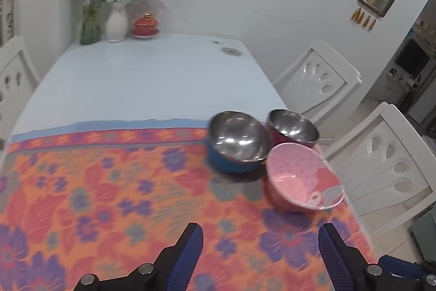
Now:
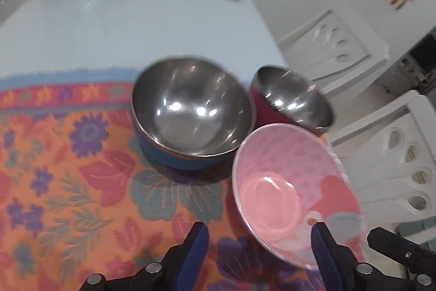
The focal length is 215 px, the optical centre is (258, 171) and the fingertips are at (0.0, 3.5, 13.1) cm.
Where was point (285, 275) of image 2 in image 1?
[304, 229]
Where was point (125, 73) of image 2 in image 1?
[185, 122]
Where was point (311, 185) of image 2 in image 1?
[311, 176]
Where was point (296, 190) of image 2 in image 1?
[302, 181]
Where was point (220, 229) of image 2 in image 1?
[262, 204]
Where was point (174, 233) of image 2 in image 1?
[237, 207]
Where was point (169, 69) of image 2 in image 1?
[223, 119]
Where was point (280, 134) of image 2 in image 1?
[288, 149]
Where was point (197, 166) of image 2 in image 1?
[248, 169]
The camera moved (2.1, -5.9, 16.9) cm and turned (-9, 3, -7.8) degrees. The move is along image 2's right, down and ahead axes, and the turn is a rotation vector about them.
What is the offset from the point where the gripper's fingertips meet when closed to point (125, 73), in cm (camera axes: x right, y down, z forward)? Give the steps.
Same point in image 1: (185, 122)
Lens distortion: too large to triangulate
Estimated depth ≈ 22.8 cm
Right of the camera ≈ -17.9 cm
Down from the camera ≈ -13.2 cm
From the fingertips = (right, down, depth) − fingertips = (-17.9, -13.2, 22.8) − (0.0, 3.5, 13.1) = (-17.9, -16.7, 9.7) cm
Between the fingers? no
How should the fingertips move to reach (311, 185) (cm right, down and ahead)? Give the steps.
Same point in image 1: (311, 176)
Lens distortion: small
Corrected for the turn = (311, 176) rotated by (9, -3, 7.8) degrees = (301, 149)
Disparity in y = 149 − 185 = -36 px
Pixels from centre = 149 − 171 = -22 px
Depth = (focal length × move down − pixels from centre × move ahead) ÷ disparity = (215 × (-5.9) − (-22) × 16.9) ÷ (-36) = (-1268.5 − (-371.8)) ÷ (-36) = -896.7 ÷ (-36) = 24.9 cm
Right of the camera ≈ 6.3 cm
Down from the camera ≈ 1.7 cm
From the fingertips = (right, down, depth) − fingertips = (6.3, 1.7, 24.9) − (0.0, 3.5, 13.1) = (6.3, -1.8, 11.8) cm
Between the fingers? no
